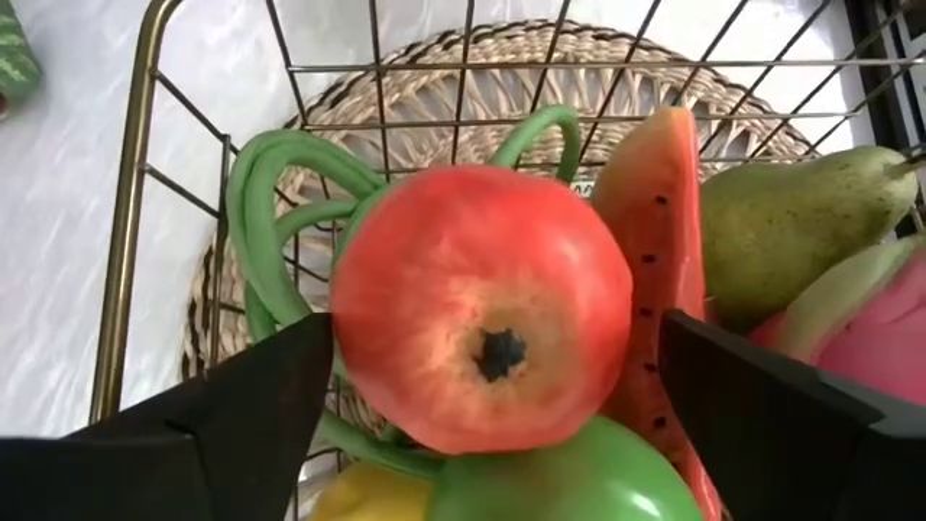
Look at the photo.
- If the pear at (789, 210) tows the green apple at (563, 485) behind it, which way is the pair heading in the image, left or right?
= right
- In a coordinate system for this image where y increases upward, would the red apple at (485, 326) get a lower y value than the pear at (789, 210)?
= yes
- Someone behind the camera has a finger on the red apple at (485, 326). Should I tell them to slide it left or right to reach the pear at (789, 210)?
= right
- Would a depth camera at this viewpoint give the red apple at (485, 326) a greater depth reading than the pear at (789, 210)?
= no
- Which way would a fan aimed from the red apple at (485, 326) at the watermelon slice at (659, 248) push the air, right or left as seen by the camera?
= right
- Suppose a sound pulse were emitted from the camera. Which would it hit sooner, the pear at (789, 210) or the red apple at (485, 326)?
= the red apple
